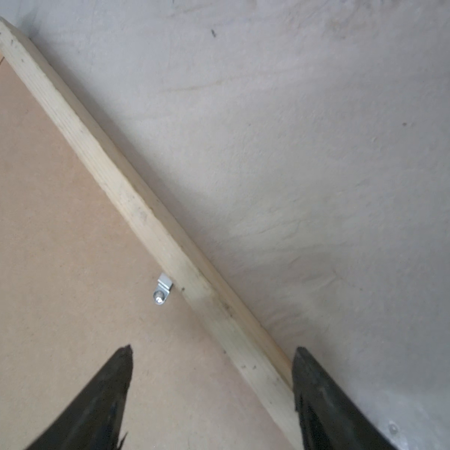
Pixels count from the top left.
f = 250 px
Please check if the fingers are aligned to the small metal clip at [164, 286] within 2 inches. Yes
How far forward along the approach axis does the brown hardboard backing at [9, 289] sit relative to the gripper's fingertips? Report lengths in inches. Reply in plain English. Looking down the gripper's axis, the fingertips are behind the brown hardboard backing at [9, 289] by 3.1 inches.
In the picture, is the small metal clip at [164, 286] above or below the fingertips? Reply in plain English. In the picture, the small metal clip at [164, 286] is above the fingertips.
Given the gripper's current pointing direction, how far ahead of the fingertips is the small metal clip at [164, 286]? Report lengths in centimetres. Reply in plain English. The gripper's remaining advance to be level with the small metal clip at [164, 286] is 4.8 centimetres.
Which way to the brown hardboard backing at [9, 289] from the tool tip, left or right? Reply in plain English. Aligning the TCP with the brown hardboard backing at [9, 289] requires a shift to the left.
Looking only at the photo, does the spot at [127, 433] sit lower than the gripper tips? Yes.
